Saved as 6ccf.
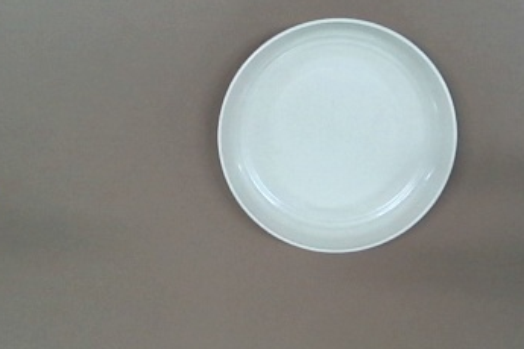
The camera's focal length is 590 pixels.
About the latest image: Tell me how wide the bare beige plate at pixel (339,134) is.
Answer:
About 7.9 inches.
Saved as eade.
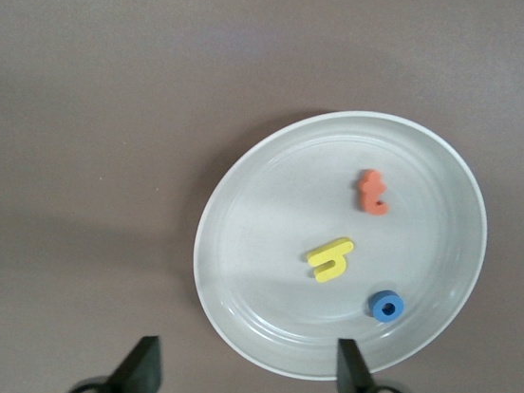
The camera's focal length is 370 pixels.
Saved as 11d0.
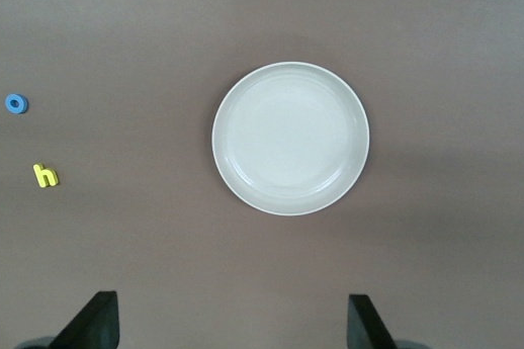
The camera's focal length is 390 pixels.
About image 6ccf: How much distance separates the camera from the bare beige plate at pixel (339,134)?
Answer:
Its depth is about 20.0 inches.
